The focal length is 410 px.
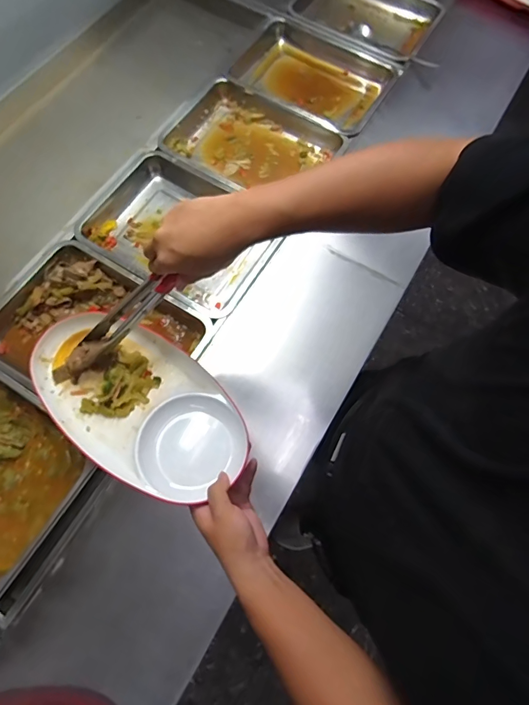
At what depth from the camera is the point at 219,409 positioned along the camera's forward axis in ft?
1.768

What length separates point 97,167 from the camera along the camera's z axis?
2.977ft

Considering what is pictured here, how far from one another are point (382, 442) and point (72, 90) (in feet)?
3.137

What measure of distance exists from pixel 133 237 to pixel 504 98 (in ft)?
3.194

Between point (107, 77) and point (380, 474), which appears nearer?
point (380, 474)

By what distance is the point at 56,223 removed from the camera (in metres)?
0.906

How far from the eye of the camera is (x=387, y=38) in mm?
1091

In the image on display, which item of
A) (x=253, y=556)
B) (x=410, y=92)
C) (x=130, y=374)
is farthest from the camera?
(x=410, y=92)

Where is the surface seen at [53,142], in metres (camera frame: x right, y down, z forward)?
(-0.456, -0.455, 0.878)

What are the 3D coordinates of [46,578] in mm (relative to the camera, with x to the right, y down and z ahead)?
(-313, 325, 583)

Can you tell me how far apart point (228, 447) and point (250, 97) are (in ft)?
2.589

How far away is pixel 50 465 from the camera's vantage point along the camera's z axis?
676 millimetres

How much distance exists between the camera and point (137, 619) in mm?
583

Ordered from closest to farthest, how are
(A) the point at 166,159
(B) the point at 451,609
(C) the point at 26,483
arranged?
1. (B) the point at 451,609
2. (C) the point at 26,483
3. (A) the point at 166,159

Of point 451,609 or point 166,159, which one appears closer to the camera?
point 451,609

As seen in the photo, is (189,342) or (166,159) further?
(166,159)

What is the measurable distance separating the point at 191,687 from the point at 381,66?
1734 mm

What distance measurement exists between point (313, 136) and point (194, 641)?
3.183 feet

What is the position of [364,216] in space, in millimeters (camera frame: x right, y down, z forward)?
(99, -136, 406)

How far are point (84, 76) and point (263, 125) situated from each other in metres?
0.399

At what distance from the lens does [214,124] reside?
93.6 cm

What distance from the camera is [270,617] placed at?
0.420 meters

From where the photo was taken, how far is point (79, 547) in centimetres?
60.5
